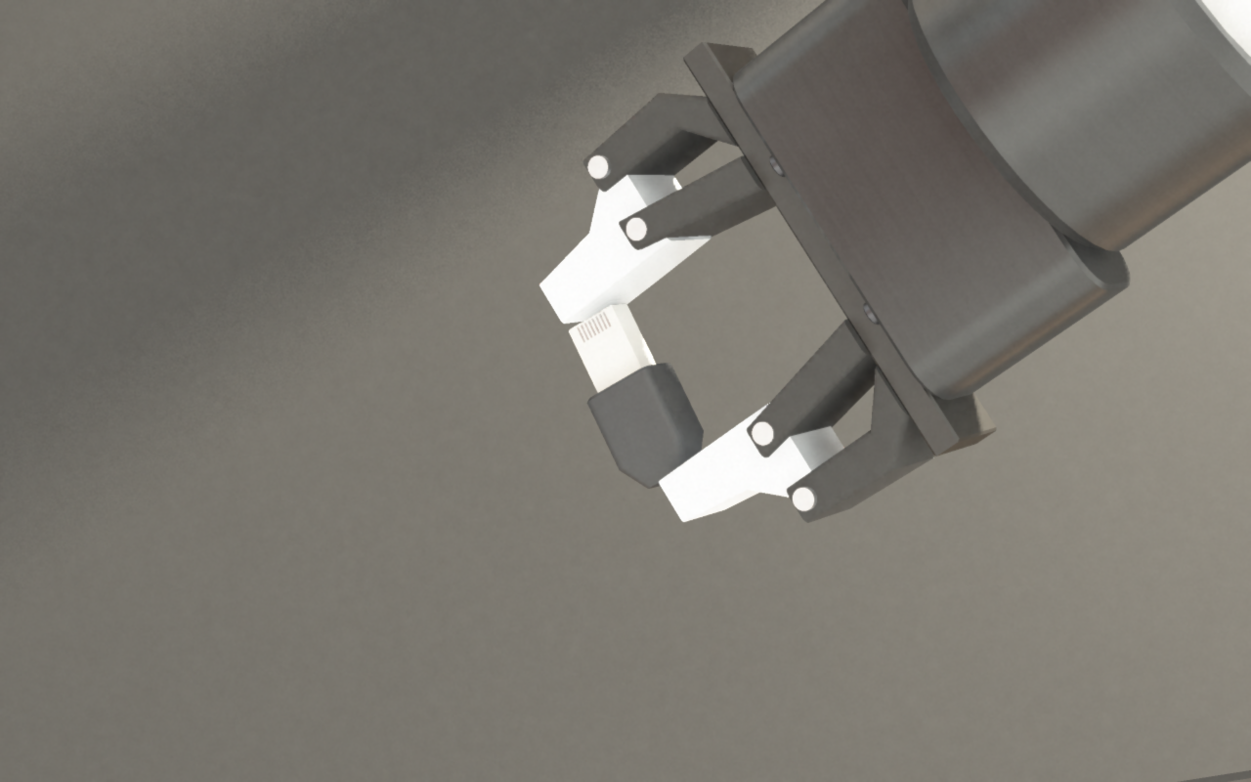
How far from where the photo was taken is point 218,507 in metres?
0.633

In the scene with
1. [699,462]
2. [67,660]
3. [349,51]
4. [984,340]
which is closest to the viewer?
[984,340]

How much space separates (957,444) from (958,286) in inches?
1.20

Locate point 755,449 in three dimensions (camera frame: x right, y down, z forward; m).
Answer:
(0.026, 0.011, 0.433)

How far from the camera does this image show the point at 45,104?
66.9 cm

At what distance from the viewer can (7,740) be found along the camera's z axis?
0.614 meters

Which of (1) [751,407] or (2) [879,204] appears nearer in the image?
(2) [879,204]

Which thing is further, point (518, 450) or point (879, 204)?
point (518, 450)

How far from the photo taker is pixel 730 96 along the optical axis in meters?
0.428

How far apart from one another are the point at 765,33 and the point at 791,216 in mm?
264

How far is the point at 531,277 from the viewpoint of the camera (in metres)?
0.654

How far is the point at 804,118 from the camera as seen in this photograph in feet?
1.369

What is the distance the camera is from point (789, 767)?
613mm

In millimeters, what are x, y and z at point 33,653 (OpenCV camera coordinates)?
(-166, 74, 621)

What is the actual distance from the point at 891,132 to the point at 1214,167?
0.193ft

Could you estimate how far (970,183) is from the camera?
15.87 inches

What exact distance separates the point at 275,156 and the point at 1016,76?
33.4 cm

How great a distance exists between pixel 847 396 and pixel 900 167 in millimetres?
50

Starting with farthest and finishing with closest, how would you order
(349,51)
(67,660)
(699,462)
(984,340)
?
(349,51) > (67,660) > (699,462) > (984,340)

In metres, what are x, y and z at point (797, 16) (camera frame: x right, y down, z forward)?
(0.053, -0.115, 0.678)

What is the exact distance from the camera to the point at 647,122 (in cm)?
43.6

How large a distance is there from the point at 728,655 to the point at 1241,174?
0.213m

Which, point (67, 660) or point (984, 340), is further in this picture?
point (67, 660)
